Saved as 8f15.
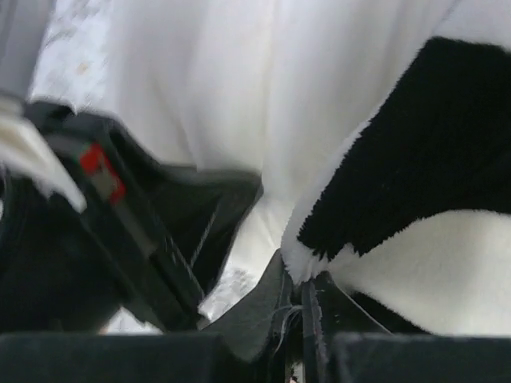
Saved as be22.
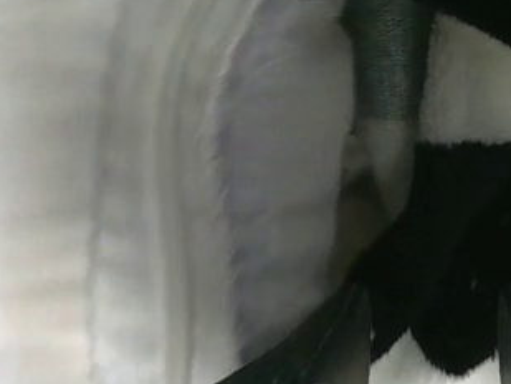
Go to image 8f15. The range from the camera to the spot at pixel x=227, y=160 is 10 in.
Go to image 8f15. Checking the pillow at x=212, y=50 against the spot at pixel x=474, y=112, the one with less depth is the spot at pixel x=474, y=112.
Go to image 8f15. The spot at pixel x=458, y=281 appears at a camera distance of 7 in.
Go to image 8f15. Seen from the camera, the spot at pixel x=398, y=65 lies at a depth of 8 in.
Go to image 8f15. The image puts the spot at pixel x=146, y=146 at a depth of 11 in.
